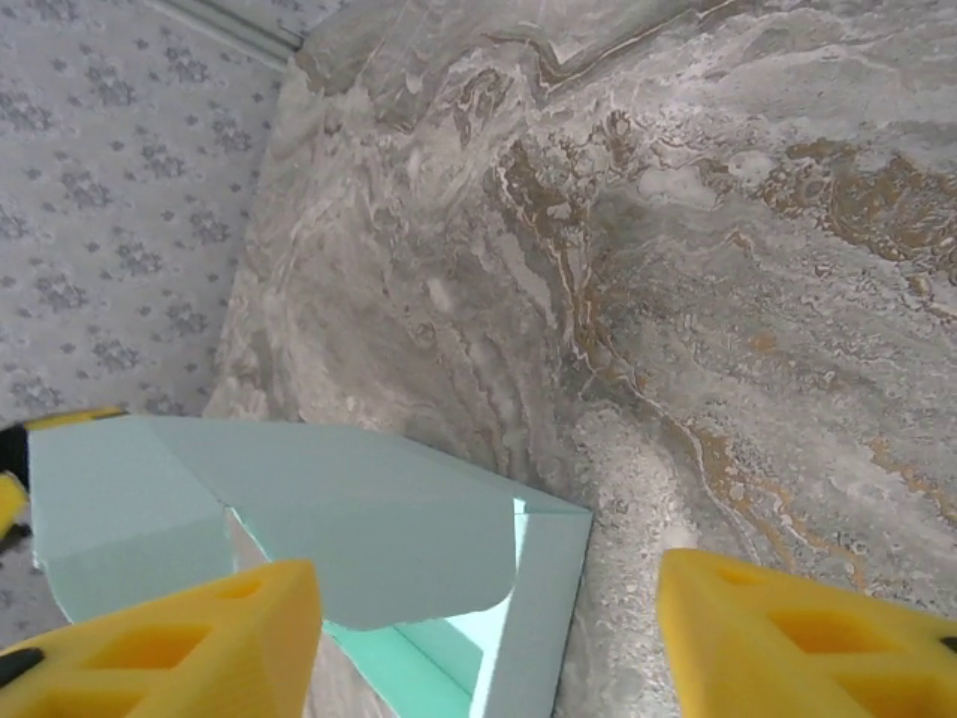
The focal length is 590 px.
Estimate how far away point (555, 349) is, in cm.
26.7
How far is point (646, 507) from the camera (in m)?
0.22
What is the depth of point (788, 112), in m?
0.20
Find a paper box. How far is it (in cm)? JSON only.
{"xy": [446, 561], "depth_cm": 19.5}
